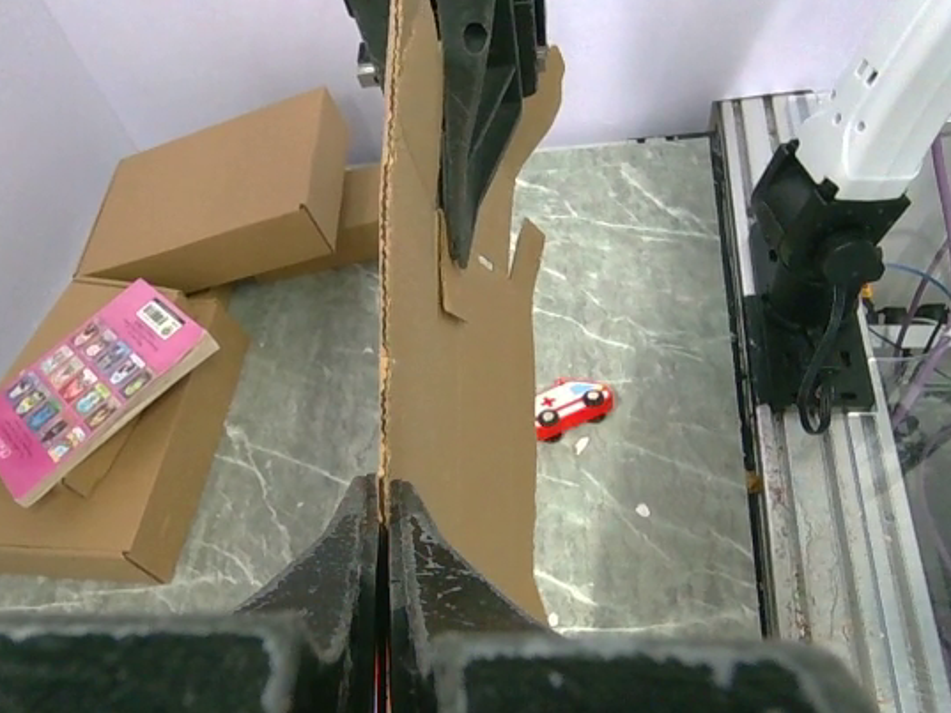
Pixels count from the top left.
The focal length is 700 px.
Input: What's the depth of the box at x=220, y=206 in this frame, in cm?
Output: 65.1 centimetres.
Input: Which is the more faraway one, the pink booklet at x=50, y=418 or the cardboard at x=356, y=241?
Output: The cardboard.
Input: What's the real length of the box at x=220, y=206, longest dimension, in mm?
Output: 271 millimetres.
